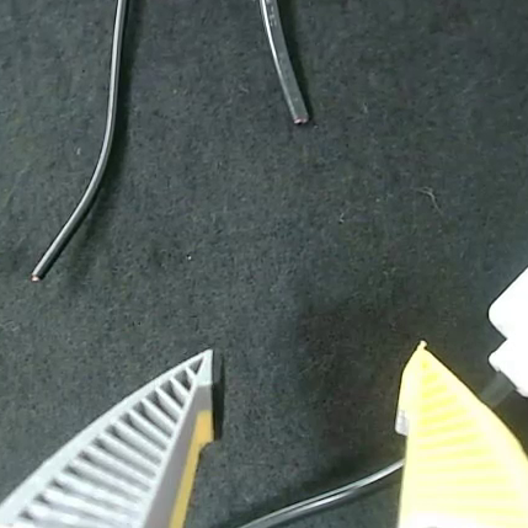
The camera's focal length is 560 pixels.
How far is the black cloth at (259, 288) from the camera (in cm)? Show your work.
Actual span ≈ 14.2 cm
Edges: (259, 17), (259, 512)
Span in pixels = 512 − 17 = 495 px
Depth = focal length × actual span / span in pixels = 560 × 14.2 / 495 = 16.1 cm
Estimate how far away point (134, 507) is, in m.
0.084
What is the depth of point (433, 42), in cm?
15.4
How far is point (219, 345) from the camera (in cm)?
15.9
